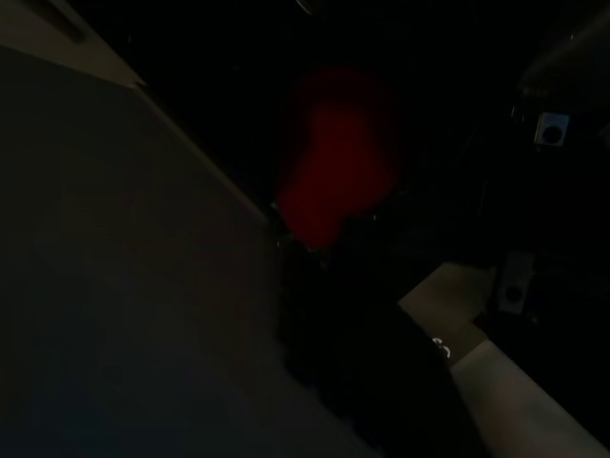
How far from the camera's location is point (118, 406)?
0.701 ft

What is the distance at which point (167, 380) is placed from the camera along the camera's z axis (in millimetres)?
257

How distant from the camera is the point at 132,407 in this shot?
220 mm

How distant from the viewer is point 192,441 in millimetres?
235

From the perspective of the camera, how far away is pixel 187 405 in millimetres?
254

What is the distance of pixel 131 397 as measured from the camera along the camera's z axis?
225mm

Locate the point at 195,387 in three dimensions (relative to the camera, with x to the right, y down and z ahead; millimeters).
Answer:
(-80, 111, 272)

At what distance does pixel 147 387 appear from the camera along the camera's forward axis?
0.24 meters

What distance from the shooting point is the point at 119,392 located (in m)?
0.22

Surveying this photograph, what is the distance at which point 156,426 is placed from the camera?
22.3 centimetres
